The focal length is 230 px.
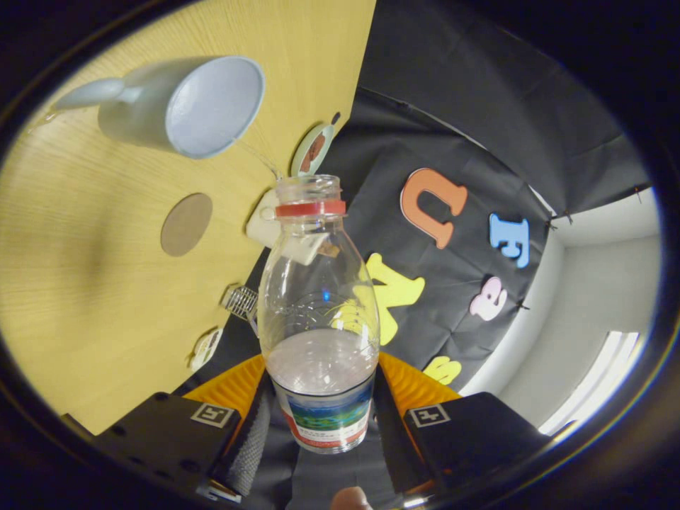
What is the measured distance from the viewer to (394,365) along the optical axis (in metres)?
0.12

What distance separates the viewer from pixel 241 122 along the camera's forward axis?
0.13 metres

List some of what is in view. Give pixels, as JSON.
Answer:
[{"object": "wooden table", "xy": [96, 283]}]

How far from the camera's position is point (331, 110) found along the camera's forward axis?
599 mm

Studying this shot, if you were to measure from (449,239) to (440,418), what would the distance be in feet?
3.36

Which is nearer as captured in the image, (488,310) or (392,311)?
(392,311)

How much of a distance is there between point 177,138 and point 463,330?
4.291 ft

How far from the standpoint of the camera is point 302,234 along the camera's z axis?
0.10 meters

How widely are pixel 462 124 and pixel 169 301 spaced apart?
1.29 metres

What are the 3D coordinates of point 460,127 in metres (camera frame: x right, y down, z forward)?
(0.585, -0.696, 0.836)

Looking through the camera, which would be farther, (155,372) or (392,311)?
(392,311)

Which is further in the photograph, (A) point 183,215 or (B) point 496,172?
(B) point 496,172

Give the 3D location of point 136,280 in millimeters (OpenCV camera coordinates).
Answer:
(-284, 38, 231)

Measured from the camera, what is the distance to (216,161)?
0.956 feet

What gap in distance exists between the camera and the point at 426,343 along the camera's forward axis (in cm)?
98.6

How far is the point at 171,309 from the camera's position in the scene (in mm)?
356

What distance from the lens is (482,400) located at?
6.5cm

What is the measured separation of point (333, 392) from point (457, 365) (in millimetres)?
1355
